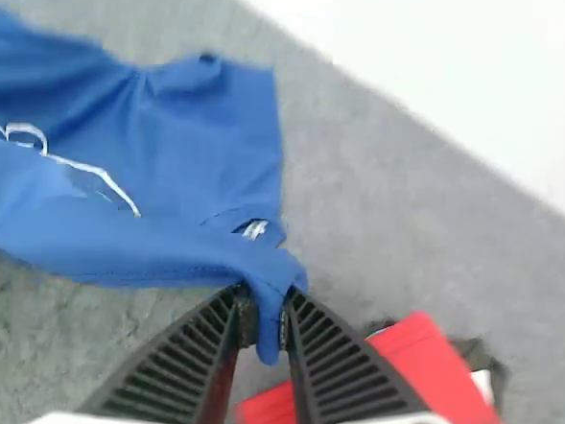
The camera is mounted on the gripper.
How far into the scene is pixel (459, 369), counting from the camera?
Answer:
It's 28.7 cm away.
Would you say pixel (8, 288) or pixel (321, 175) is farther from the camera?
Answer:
Pixel (321, 175) sits farther back.
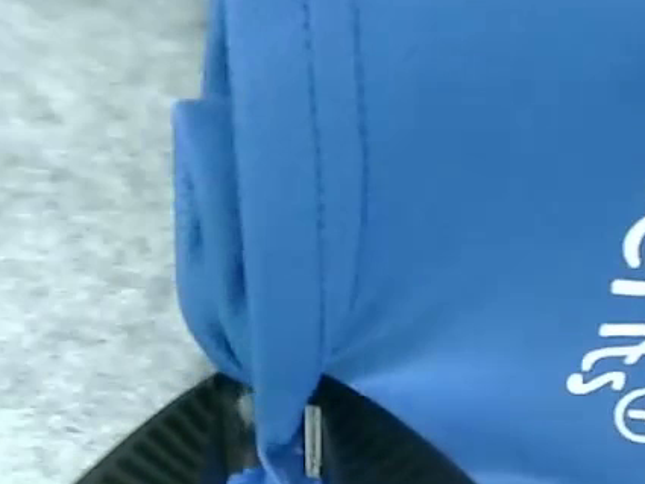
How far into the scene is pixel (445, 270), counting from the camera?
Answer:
It's 11.9 cm away.
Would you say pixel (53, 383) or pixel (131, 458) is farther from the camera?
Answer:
Pixel (53, 383) sits farther back.
